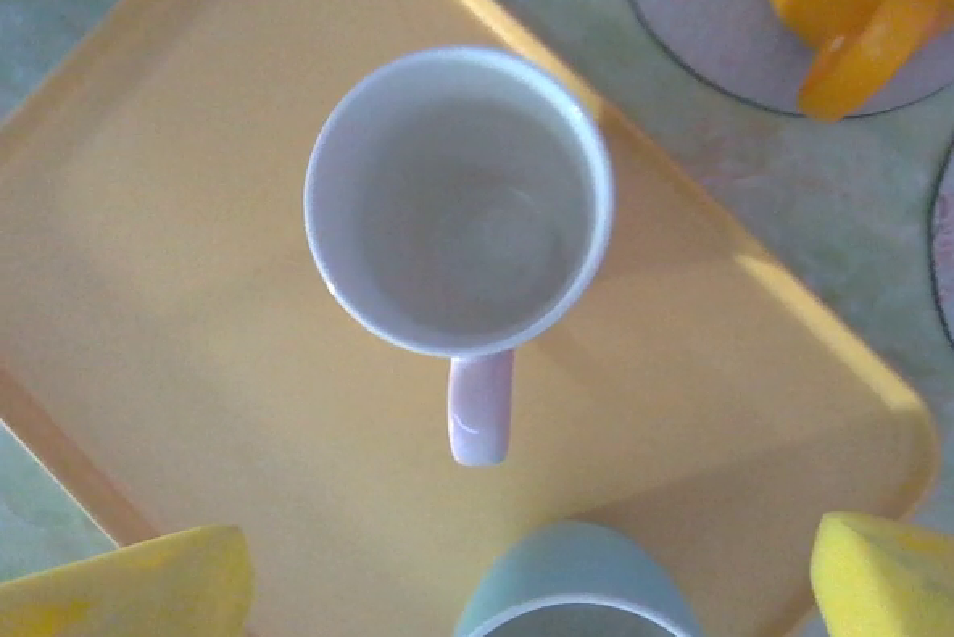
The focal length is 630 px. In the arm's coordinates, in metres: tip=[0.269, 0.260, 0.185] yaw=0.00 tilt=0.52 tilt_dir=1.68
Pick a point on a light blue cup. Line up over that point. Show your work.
Light blue cup: pixel (556, 592)
Where the gripper would land: (555, 426)
Gap right in the picture: about 0.001 m
Gap up in the picture: about -0.031 m
Picture right, in the arm's axes = (cos(yaw), sin(yaw)) = (cos(0.00), sin(0.00)) = (1.000, 0.000)
Picture up, in the arm's axes = (-sin(yaw), cos(yaw)) = (0.000, 1.000)
Move = gap right * picture right + gap up * picture up = 0.001 * (1.000, 0.000) + (-0.031) * (0.000, 1.000) = (0.001, -0.031) m
New position = tip + move = (0.269, 0.260) + (0.001, -0.031) = (0.270, 0.229) m
Distance to move = sqrt(0.001^2 + (-0.031)^2) = 0.031 m
Lined up to begin with (within 0.02 m)? 0.031 >= 0.02, so no
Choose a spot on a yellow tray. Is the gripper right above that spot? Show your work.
Yellow tray: pixel (190, 383)
Where the gripper would land: (555, 426)
Gap right in the picture: about -0.156 m
Gap up in the picture: about 0.021 m
Picture right, in the arm's axes = (cos(yaw), sin(yaw)) = (cos(0.00), sin(0.00)) = (1.000, 0.000)
Picture up, in the arm's axes = (-sin(yaw), cos(yaw)) = (0.000, 1.000)
Move = gap right * picture right + gap up * picture up = -0.156 * (1.000, 0.000) + 0.021 * (0.000, 1.000) = (-0.156, 0.021) m
New position = tip + move = (0.269, 0.260) + (-0.156, 0.021) = (0.113, 0.281) m
Distance to move = sqrt((-0.156)^2 + 0.021^2) = 0.157 m
Lined up (within 0.02 m)? 0.157 >= 0.02, so no
